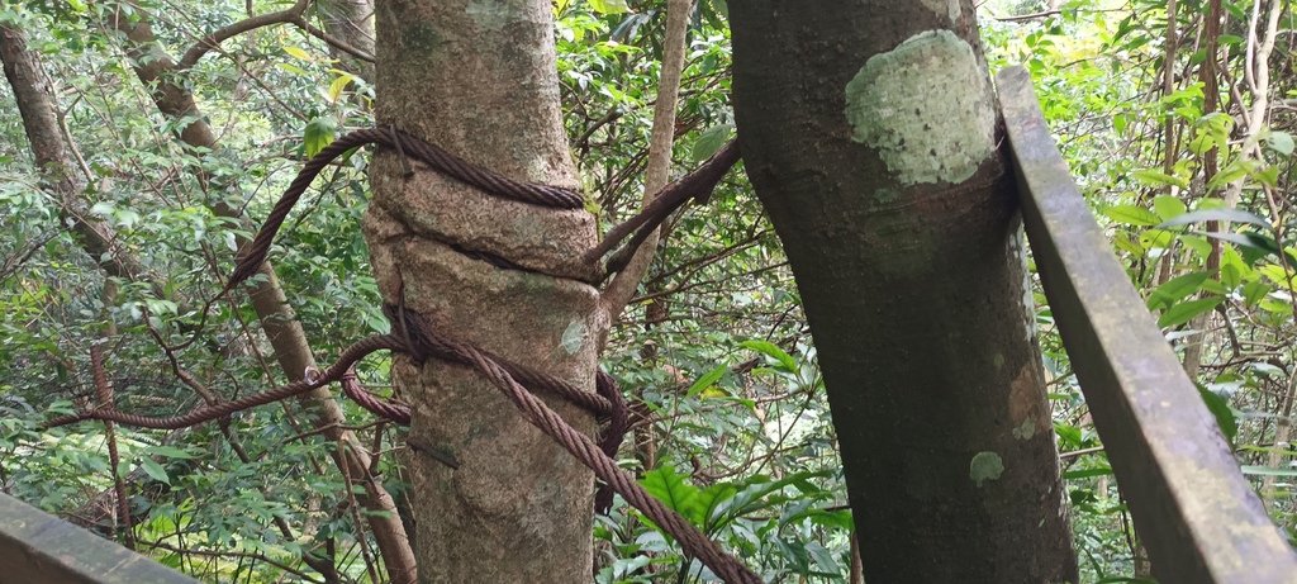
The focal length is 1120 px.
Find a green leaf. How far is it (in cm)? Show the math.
Position in the image: (1217, 217)
Opposite edges: (1158, 224), (1267, 221)
Size in pixels = sqrt((1267 - 1158)^2 + (224 - 221)^2) = 109 px
Actual size: about 12.0 cm
Distance from the camera = focal length * actual size / size in pixels = 1120 * 12.0 / 109 = 123.3 cm
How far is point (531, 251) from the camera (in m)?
1.437
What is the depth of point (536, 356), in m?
1.460
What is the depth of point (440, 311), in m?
1.437
